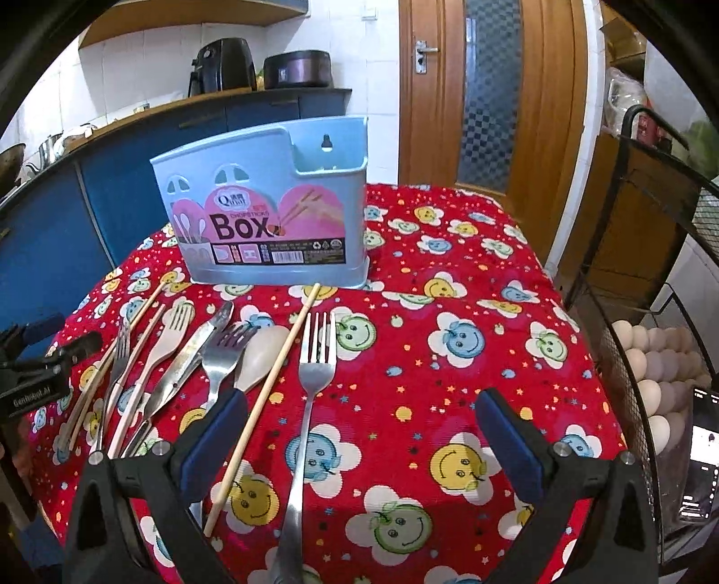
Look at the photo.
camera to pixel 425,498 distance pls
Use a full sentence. Pixel 425,498 sits 10.6cm from the camera.
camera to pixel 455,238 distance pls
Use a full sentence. Pixel 455,238 sits 29.9cm from the camera.
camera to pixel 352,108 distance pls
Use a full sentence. Pixel 352,108 sits 112.6cm from the camera.
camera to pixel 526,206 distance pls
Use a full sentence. Pixel 526,206 sits 109.1cm from the camera.
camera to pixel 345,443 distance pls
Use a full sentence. Pixel 345,443 sits 13.2cm from the camera.
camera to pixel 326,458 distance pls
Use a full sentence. Pixel 326,458 sits 12.5cm from the camera.
